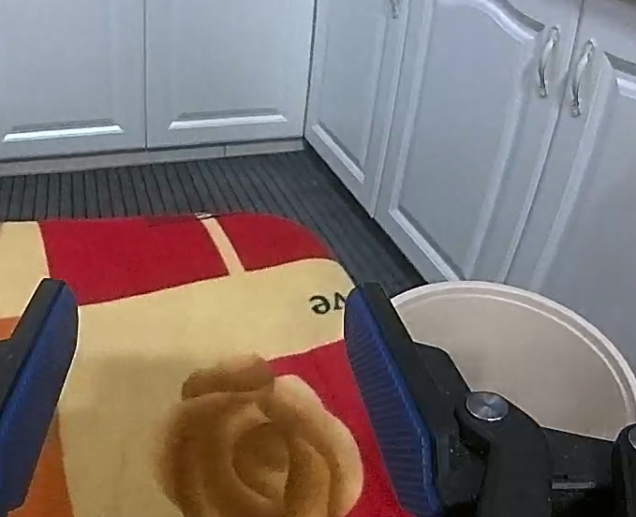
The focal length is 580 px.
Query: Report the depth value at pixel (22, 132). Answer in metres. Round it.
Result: around 1.35 metres
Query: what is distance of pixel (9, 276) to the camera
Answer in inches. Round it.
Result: around 14 inches
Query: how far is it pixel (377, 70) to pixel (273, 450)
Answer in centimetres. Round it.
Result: around 108 centimetres
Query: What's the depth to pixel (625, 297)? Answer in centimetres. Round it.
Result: around 72 centimetres
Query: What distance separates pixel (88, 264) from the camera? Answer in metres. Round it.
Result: around 0.40 metres
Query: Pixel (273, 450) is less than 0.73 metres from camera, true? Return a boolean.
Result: true
